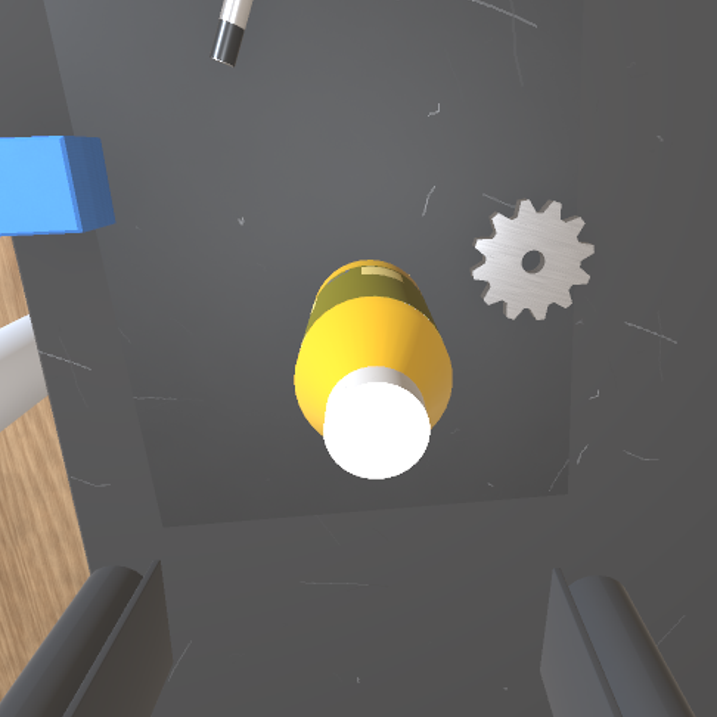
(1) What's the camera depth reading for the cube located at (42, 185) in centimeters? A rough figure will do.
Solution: 23 cm
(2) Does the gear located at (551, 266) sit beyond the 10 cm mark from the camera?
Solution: Yes
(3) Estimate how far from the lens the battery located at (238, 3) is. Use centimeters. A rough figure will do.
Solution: 23 cm
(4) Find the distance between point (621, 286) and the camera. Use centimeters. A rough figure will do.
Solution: 28 cm
